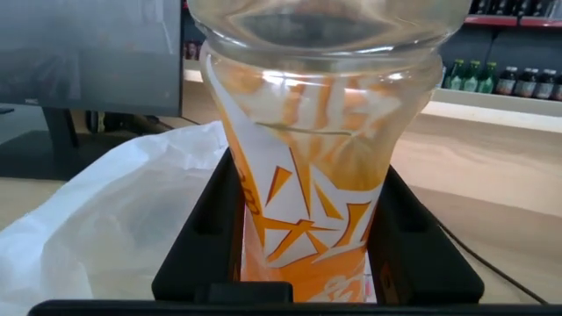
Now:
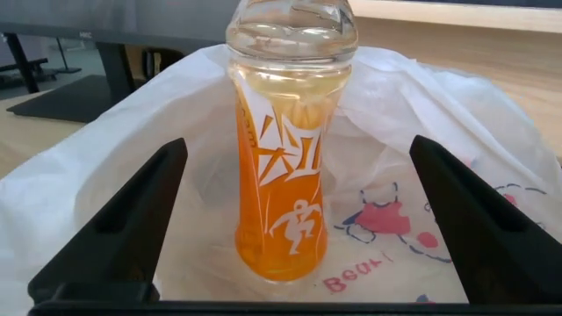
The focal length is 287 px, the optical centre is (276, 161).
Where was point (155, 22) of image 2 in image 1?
[99, 91]
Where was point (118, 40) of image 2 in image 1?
[62, 106]
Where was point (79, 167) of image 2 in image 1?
[45, 228]
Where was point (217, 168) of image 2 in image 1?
[147, 216]
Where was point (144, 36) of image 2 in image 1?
[88, 102]
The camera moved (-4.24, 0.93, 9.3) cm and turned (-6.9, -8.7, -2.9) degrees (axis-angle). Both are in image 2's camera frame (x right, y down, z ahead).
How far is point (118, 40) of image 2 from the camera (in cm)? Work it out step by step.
In image 1: (62, 106)
Lens distortion: small
Corrected for the turn = (62, 106) rotated by (6.9, 8.7, 2.9) degrees = (122, 67)
Parallax in y = 67 − 40 = 27 px
Pixels from centre = 67 − 161 = -94 px
Depth = (focal length × move down − pixels from centre × move ahead) / parallax = (287 × 0.93 − (-94) × 9.3) / 27 = (266.91 − (-874.2)) / 27 = 1141.11 / 27 = 42.3 cm
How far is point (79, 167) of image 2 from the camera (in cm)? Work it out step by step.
In image 1: (45, 228)
Lens distortion: small
Corrected for the turn = (45, 228) rotated by (6.9, 8.7, 2.9) degrees = (111, 178)
Parallax in x = 111 − 79 = 32 px
Pixels from centre = 111 − 276 = -165 px
Depth = (focal length × move right − pixels from centre × move ahead) / parallax = (287 × (-4.24) − (-165) × 9.3) / 32 = (-1216.88 − (-1534.5)) / 32 = 317.62 / 32 = 9.9 cm
